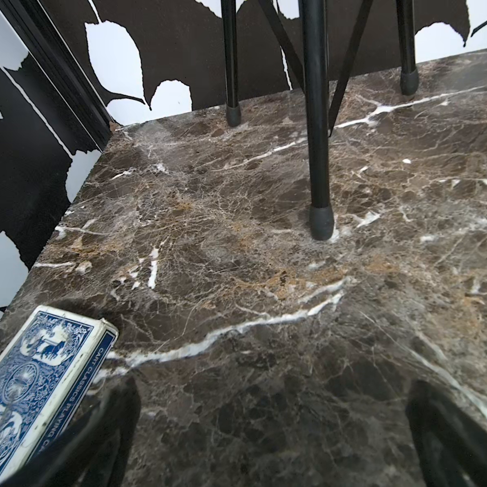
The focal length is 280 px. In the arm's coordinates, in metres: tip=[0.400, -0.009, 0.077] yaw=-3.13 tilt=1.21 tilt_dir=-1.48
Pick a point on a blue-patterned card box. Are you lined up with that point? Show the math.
Blue-patterned card box: at (22, 398)
Going straight down, the gripper lands at: (291, 429)
Gap right in the picture ≈ -0.154 m
Gap up in the picture ≈ 0.016 m
Picture right, in the arm's axes = (cos(yaw), sin(yaw)) = (cos(-3.13), sin(-3.13)) = (-1.000, -0.012)
Picture up, in the arm's axes = (-sin(yaw), cos(yaw)) = (0.012, -1.000)
Move = gap right * picture right + gap up * picture up = -0.154 * (-1.000, -0.012) + 0.016 * (0.012, -1.000) = (0.154, -0.014) m
New position = tip + move = (0.400, -0.009) + (0.154, -0.014) = (0.554, -0.023) m
Distance to move = sqrt(0.154^2 + (-0.014)^2) = 0.155 m
Lined up (within 0.02 m)? 0.155 >= 0.02, so no
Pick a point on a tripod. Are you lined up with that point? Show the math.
Tripod: at (319, 170)
Going straight down, the gripper lands at: (291, 429)
Gap right in the picture ≈ 0.032 m
Gap up in the picture ≈ 0.125 m
Picture right, in the arm's axes = (cos(yaw), sin(yaw)) = (cos(-3.13), sin(-3.13)) = (-1.000, -0.012)
Picture up, in the arm's axes = (-sin(yaw), cos(yaw)) = (0.012, -1.000)
Move = gap right * picture right + gap up * picture up = 0.032 * (-1.000, -0.012) + 0.125 * (0.012, -1.000) = (-0.030, -0.125) m
New position = tip + move = (0.400, -0.009) + (-0.030, -0.125) = (0.370, -0.134) m
Distance to move = sqrt((-0.030)^2 + (-0.125)^2) = 0.129 m
Lined up (within 0.02 m)? 0.129 >= 0.02, so no
